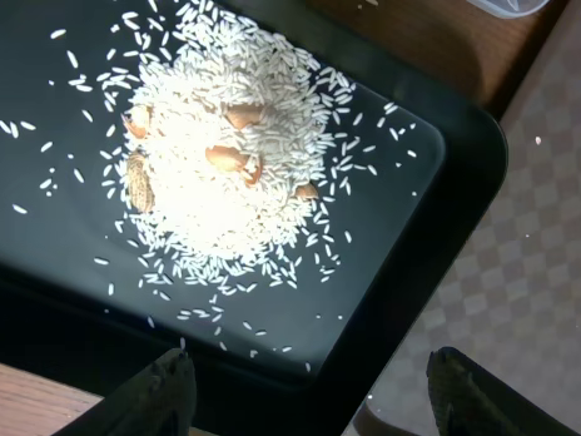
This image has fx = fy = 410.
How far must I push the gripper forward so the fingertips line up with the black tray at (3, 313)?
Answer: 8.2 cm
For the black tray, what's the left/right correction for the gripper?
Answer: left by 14.4 cm
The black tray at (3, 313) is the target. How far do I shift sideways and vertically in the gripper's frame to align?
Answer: left by 14.4 cm, down by 4.9 cm
